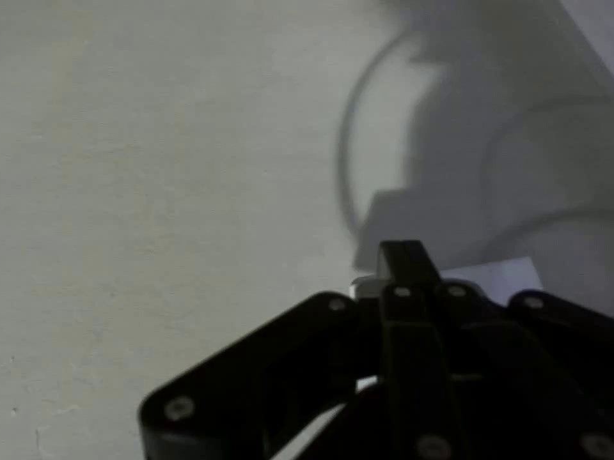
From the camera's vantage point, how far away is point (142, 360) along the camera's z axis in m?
0.222

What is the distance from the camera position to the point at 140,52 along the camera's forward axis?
0.396 metres

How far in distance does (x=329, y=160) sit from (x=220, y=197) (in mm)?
66

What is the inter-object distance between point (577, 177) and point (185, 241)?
0.657 feet

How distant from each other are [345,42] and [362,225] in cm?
16.5

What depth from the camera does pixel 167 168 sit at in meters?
0.296

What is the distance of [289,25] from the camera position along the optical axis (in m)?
0.366

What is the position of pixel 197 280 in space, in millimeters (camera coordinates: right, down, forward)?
(-55, 26, 239)

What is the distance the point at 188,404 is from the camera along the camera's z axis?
0.087 meters

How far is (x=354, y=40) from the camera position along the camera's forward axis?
332mm

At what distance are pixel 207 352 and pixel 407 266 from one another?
0.113 m

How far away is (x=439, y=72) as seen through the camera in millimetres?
290

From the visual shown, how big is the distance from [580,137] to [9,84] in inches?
17.41

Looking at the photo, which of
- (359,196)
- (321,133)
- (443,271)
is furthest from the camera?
(321,133)

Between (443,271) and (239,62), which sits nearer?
(443,271)

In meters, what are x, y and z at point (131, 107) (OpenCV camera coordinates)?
(-0.128, -0.090, 0.348)

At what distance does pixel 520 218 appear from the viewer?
214 mm

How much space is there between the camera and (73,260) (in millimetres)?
269

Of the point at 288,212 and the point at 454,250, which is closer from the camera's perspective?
the point at 454,250

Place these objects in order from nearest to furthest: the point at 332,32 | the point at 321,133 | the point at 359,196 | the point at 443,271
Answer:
the point at 443,271 < the point at 359,196 < the point at 321,133 < the point at 332,32

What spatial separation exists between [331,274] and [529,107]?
14.5 centimetres

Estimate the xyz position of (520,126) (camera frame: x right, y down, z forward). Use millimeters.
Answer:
(114, -56, 248)
